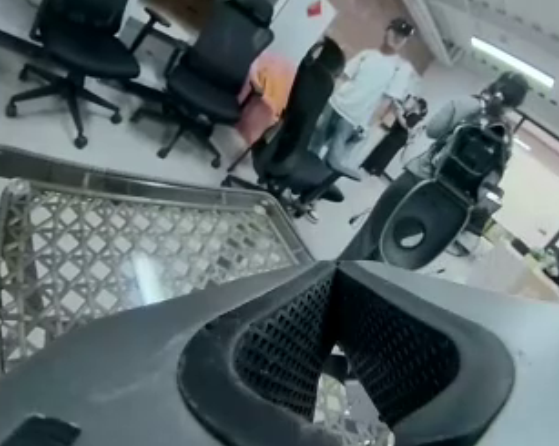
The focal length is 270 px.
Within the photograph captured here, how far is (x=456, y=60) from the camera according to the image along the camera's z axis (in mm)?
3537

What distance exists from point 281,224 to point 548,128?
4.705 m

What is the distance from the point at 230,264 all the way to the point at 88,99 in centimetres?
143.0

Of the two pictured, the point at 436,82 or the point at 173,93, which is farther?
the point at 436,82

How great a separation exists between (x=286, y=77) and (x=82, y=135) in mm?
1490

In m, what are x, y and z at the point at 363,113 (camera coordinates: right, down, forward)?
(0.582, -0.743, 1.757)

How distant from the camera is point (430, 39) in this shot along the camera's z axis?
124.99 inches

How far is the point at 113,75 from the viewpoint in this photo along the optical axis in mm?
1098

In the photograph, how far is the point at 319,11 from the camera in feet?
5.921

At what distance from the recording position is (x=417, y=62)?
3.712 meters

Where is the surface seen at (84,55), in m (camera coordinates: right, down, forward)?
(-0.911, -0.658, 0.975)

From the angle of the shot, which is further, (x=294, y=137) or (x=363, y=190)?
(x=363, y=190)

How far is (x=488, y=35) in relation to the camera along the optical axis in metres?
2.440

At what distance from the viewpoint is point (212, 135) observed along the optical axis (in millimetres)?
2075

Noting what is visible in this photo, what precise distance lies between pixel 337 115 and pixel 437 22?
322.1cm

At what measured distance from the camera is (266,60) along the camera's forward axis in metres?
1.857

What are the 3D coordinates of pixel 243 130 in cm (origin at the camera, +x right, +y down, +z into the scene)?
(-26.4, -62.1, 183.3)

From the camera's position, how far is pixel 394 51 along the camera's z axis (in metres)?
1.547

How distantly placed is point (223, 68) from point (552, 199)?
482.6 centimetres

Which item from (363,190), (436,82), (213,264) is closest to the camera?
(213,264)

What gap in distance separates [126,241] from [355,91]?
68.58 inches

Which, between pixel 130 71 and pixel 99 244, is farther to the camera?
pixel 130 71

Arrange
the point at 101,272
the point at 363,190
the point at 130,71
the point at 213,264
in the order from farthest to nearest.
1. the point at 363,190
2. the point at 130,71
3. the point at 213,264
4. the point at 101,272
